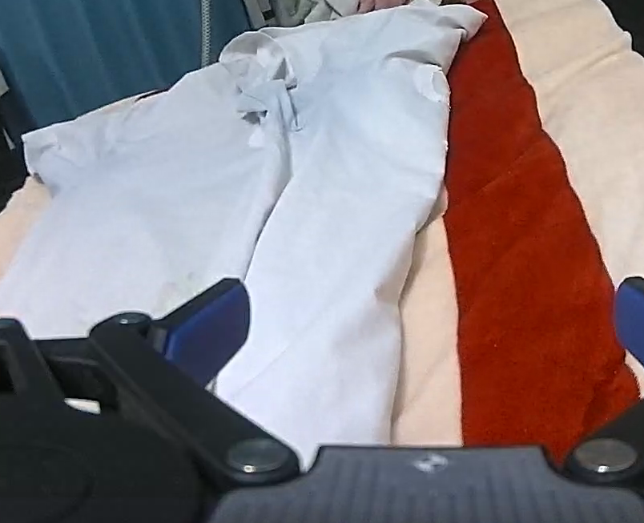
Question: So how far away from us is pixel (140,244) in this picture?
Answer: 18.1 in

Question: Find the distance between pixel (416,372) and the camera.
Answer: 11.5 in

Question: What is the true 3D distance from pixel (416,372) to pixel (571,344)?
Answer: 3.1 in

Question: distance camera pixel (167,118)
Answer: 25.2 in

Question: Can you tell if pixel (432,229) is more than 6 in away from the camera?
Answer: Yes

